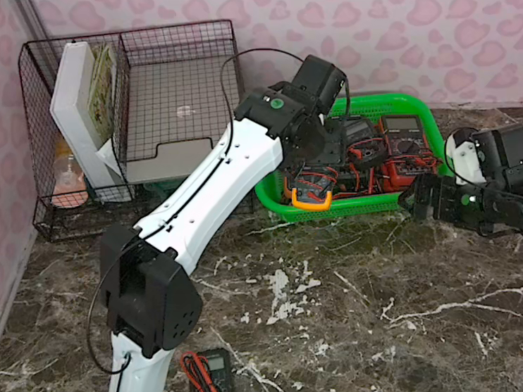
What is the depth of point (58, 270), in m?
0.979
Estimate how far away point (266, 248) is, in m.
1.008
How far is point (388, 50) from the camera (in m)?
1.152
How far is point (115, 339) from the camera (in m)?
0.574
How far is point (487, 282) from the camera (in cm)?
95.1
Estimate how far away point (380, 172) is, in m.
1.050
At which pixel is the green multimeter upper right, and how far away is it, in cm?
(366, 148), 97.7 cm
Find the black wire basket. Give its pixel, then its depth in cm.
(102, 113), 97.6 cm
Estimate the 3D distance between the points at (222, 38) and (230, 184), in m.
0.594
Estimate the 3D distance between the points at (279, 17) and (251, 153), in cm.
57.9
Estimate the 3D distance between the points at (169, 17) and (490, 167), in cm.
72.1
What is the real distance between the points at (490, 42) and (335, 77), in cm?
59.1
